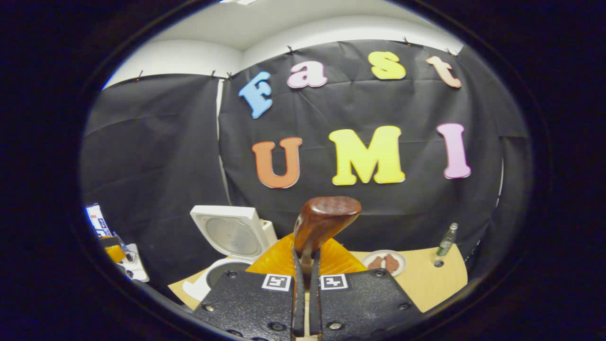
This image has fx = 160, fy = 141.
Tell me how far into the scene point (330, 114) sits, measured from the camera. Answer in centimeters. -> 74.6 centimeters or so.
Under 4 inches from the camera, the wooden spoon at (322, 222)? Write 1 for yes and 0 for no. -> 1
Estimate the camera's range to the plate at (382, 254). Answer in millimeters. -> The depth is 544 millimeters.
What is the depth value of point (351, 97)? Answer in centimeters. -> It's roughly 70.3 centimeters from the lens.
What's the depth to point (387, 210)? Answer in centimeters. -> The depth is 65.4 centimeters.
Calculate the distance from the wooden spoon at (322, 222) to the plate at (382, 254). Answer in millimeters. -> ~711 millimeters
